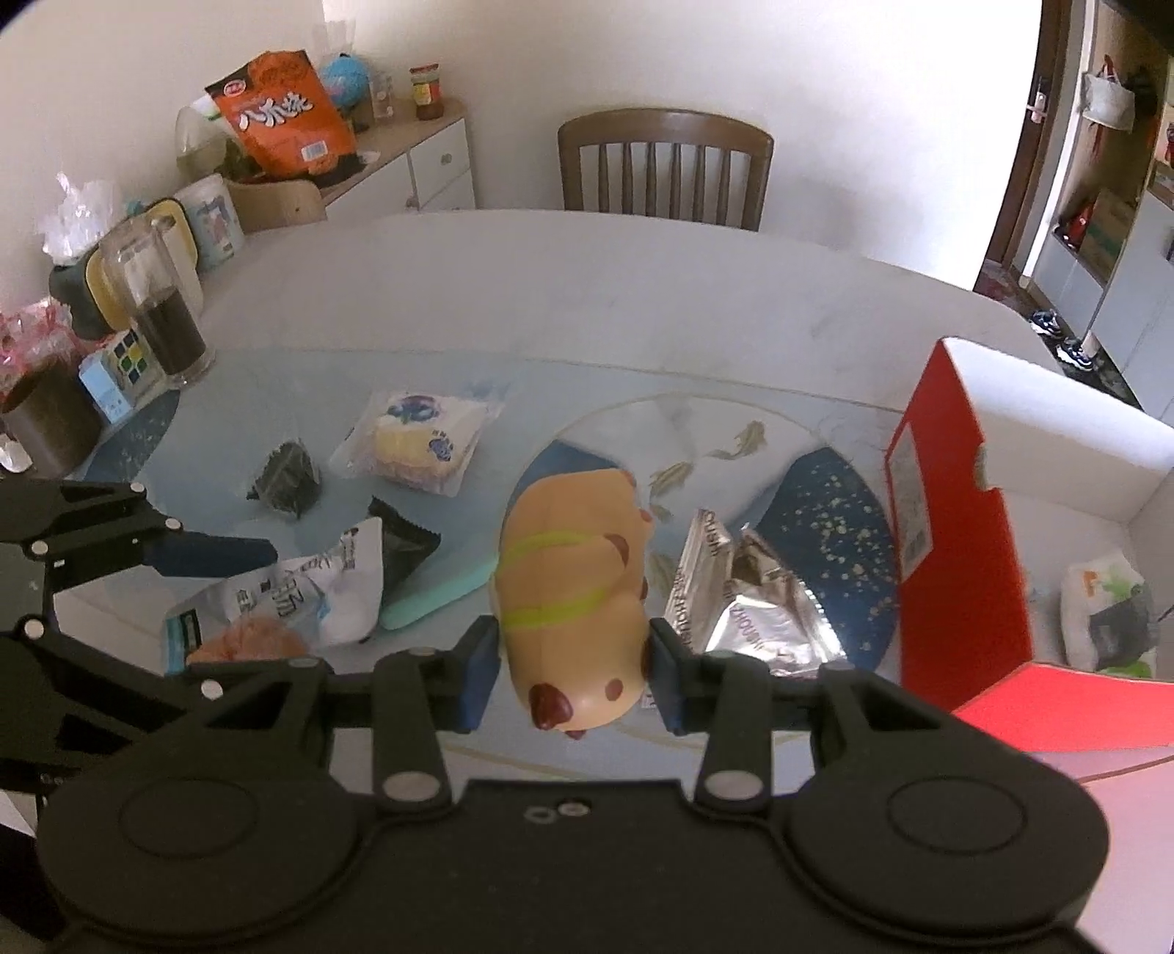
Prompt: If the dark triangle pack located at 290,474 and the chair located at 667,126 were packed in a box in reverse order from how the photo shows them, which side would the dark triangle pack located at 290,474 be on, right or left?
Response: right

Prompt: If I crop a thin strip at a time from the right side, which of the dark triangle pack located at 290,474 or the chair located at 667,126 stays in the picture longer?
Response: the dark triangle pack

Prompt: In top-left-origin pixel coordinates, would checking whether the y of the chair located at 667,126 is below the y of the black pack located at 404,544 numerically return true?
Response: yes

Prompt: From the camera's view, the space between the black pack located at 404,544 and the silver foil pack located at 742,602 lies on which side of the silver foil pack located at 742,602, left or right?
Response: left

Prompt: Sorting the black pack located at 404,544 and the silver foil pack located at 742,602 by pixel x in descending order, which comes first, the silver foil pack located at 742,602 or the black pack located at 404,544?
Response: the silver foil pack

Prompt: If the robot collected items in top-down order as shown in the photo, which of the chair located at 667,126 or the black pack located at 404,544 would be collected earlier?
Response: the chair

